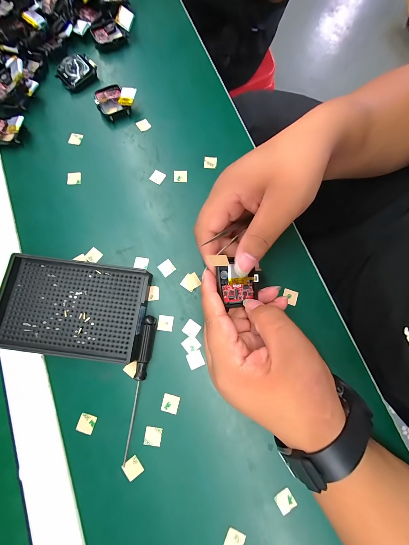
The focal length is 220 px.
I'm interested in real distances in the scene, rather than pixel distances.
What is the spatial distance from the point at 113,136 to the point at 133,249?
0.498 feet

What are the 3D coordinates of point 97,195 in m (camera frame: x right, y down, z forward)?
(-0.128, -0.092, 0.261)

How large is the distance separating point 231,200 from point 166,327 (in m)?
0.139

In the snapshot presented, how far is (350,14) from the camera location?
133.8 centimetres

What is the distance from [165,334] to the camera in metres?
0.223

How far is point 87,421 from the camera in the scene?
0.205 meters

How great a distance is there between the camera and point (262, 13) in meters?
0.479

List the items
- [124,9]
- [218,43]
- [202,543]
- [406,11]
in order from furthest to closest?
[406,11], [218,43], [124,9], [202,543]

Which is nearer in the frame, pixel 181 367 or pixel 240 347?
pixel 240 347

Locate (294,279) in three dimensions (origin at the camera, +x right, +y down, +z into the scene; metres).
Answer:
(0.099, 0.007, 0.239)

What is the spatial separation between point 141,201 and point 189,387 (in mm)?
209

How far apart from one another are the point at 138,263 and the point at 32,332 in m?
0.120

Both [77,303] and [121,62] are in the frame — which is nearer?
[77,303]

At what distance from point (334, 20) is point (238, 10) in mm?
1467

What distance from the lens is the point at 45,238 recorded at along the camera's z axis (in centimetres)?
24.6

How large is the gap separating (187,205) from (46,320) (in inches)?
7.47

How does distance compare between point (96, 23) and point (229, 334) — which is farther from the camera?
point (96, 23)

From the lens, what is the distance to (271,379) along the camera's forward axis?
0.141m

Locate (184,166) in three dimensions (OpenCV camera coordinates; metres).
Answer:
(-0.024, -0.131, 0.268)

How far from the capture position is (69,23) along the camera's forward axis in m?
0.290

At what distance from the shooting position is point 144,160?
26.7 centimetres

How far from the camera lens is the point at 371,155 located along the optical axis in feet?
0.763

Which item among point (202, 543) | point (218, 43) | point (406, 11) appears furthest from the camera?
point (406, 11)
